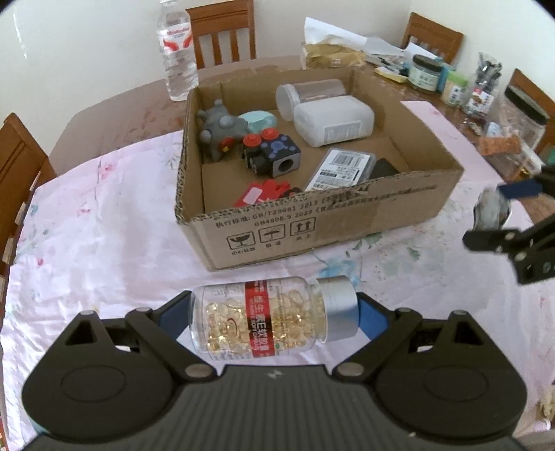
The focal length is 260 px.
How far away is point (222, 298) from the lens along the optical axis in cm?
12.1

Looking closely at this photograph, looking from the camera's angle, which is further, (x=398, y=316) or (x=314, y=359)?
(x=314, y=359)

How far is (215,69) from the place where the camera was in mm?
508

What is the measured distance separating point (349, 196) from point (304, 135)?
0.494 ft

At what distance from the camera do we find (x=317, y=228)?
20.3 centimetres

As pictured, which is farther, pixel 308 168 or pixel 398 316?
pixel 308 168

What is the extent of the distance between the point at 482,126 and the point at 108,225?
0.685m

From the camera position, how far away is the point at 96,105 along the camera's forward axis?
468 mm

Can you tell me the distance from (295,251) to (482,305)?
0.204 m

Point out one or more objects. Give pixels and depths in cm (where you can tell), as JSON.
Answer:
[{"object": "water bottle", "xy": [177, 52]}, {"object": "cardboard box", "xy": [312, 222], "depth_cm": 19.3}, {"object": "flat case", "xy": [343, 166], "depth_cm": 24.8}, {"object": "flowered cloth", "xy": [97, 225], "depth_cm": 25.4}, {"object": "grey toy", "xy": [220, 130], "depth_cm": 26.1}, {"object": "black cube", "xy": [274, 154], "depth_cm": 24.4}]

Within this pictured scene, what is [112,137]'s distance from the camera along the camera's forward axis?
0.369 meters

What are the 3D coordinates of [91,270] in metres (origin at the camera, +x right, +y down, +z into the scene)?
(-0.193, 0.039, 0.221)

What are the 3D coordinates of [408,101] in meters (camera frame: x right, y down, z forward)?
(0.265, -0.261, 0.413)

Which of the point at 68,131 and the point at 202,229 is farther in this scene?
the point at 68,131

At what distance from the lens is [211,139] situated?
26.5cm

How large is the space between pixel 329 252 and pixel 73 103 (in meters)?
1.408

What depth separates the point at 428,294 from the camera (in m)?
0.204

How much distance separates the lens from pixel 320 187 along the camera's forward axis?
0.239 metres
